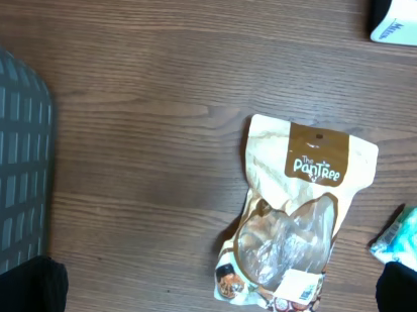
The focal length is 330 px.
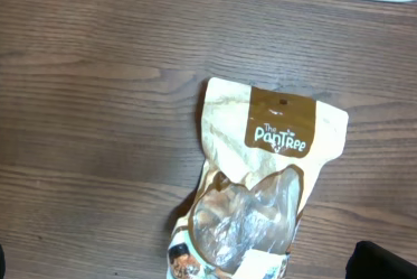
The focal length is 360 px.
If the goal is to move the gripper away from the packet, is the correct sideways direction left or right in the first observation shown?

Left

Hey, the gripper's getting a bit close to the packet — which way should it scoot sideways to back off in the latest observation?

Left

